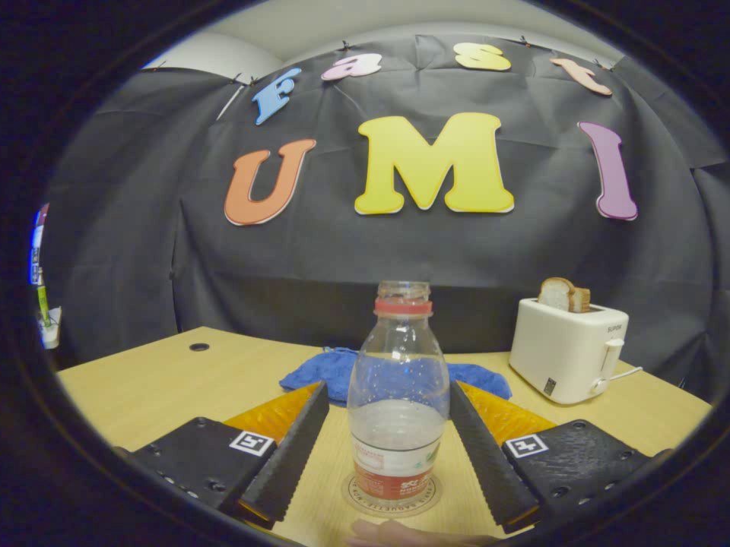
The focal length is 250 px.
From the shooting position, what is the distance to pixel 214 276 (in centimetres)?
73.1

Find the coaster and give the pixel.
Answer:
(393, 507)

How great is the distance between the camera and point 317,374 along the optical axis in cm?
36.1

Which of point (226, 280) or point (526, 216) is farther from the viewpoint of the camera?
point (226, 280)

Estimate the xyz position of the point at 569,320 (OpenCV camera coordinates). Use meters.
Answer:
(0.291, 0.076, 0.253)

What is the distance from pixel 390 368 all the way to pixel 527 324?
0.385 m

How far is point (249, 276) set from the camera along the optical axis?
0.666 meters

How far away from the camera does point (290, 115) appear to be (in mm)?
679

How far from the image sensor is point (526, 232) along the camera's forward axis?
16.50 inches

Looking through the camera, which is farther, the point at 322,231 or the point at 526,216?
the point at 322,231

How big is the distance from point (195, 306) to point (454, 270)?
0.932 metres

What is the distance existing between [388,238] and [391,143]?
11.21 inches

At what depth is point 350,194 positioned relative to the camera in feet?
1.853

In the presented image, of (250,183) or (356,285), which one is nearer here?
(356,285)

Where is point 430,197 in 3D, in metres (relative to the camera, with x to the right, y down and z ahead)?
(0.140, -0.189, 0.494)

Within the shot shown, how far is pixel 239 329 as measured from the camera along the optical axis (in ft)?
2.299

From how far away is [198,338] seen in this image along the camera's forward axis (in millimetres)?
564

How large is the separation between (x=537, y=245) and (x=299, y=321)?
23.81 inches
